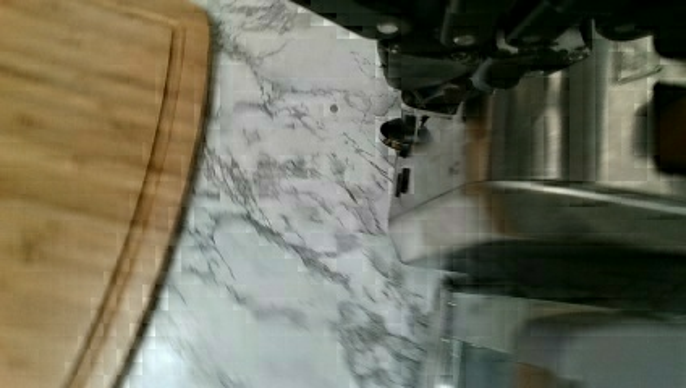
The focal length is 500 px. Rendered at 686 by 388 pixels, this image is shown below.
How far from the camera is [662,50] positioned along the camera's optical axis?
20.1 centimetres

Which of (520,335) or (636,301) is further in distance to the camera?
(636,301)

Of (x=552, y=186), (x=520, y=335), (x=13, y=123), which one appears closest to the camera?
(x=520, y=335)

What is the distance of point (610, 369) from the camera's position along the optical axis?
0.443ft

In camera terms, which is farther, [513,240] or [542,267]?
[542,267]

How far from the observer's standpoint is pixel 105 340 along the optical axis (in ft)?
0.993

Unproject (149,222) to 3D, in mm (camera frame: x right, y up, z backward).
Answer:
(-128, -21, -320)

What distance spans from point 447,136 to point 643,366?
0.132m

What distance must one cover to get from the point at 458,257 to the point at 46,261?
24.8 cm

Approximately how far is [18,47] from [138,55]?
0.248 ft

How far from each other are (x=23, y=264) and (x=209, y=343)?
0.402ft

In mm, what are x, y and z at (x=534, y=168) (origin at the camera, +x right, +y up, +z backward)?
(73, 8, -199)

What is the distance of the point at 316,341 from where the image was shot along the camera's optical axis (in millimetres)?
338

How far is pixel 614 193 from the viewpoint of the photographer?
19.4cm

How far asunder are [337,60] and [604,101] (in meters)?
0.221

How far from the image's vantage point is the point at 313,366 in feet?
1.098

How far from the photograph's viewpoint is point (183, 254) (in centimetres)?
33.6

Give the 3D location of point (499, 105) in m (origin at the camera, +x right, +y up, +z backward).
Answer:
(0.063, 0.035, -0.213)

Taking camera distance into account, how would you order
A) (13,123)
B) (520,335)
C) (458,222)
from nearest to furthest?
(520,335) < (458,222) < (13,123)

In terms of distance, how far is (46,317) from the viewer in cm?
30.0

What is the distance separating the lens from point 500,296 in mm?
244

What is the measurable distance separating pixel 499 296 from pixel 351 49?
0.728 ft

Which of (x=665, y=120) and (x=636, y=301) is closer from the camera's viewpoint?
(x=665, y=120)
